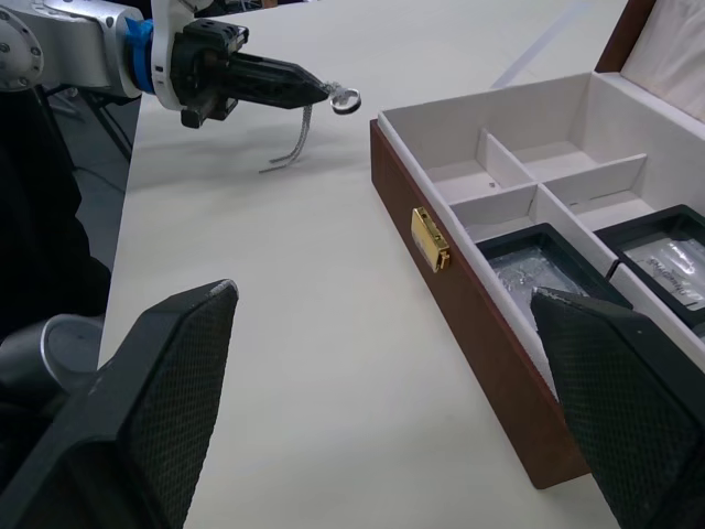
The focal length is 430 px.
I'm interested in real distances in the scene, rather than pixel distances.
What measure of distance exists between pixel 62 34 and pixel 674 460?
0.382 m

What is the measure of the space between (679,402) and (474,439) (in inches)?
5.65

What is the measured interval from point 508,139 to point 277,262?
0.189 meters

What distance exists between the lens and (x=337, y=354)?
0.225 m

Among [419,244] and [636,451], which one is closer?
[636,451]

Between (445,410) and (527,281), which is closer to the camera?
(445,410)

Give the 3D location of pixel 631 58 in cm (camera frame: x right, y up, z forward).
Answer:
(19.5, 14.2, 29.6)

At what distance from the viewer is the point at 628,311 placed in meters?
0.077

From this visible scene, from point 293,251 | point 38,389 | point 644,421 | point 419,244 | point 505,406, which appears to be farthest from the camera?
point 38,389

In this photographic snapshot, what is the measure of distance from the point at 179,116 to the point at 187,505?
419mm

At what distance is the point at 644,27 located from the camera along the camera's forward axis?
0.938 feet

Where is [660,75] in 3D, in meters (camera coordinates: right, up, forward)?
(0.201, 0.122, 0.278)

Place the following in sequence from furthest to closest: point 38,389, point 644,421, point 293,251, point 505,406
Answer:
point 38,389, point 293,251, point 505,406, point 644,421

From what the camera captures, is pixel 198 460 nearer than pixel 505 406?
Yes

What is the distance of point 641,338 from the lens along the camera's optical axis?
7.0 centimetres

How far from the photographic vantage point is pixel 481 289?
185 millimetres

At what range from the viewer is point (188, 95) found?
0.305m

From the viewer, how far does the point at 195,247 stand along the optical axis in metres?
0.288

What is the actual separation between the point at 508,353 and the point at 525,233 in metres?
0.097

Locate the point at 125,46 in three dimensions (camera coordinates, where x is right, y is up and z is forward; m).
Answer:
(-0.162, 0.153, 0.302)

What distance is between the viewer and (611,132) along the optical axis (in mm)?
291

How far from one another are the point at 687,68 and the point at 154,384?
1.109ft

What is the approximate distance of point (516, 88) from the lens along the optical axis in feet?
0.962
